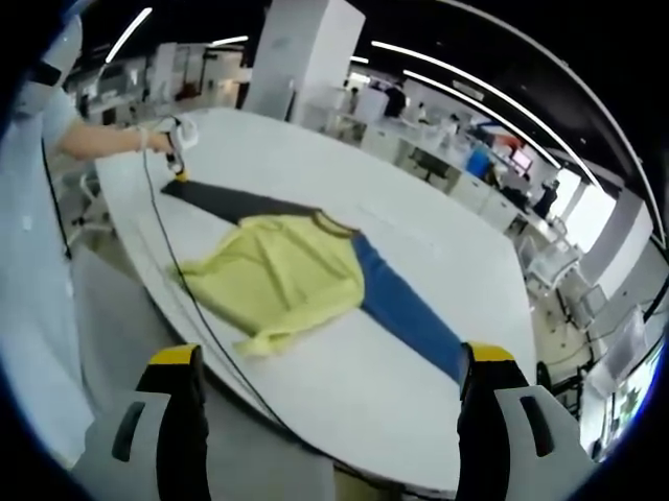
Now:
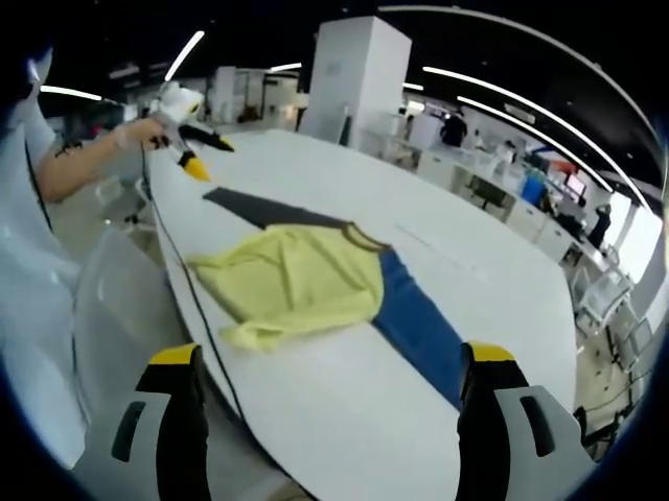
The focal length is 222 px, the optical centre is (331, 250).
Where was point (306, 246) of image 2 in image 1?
[283, 239]
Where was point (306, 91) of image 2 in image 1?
[250, 65]
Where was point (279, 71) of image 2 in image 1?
[222, 45]
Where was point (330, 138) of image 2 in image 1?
[275, 114]
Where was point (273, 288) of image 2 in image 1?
[263, 288]
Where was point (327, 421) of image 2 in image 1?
[349, 402]
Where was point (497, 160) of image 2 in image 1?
[442, 134]
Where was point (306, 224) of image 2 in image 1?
[277, 215]
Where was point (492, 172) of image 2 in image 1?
[438, 146]
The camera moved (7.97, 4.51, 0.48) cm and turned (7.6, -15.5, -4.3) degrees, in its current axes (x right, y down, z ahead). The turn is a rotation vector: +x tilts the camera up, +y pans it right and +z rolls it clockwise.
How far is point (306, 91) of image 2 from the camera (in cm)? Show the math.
Match in image 1: (250, 65)
Lens distortion: too large to triangulate
Estimated depth ≈ 289.2 cm
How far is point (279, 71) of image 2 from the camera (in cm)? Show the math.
Match in image 1: (222, 45)
Lens distortion: too large to triangulate
Estimated depth ≈ 465.8 cm
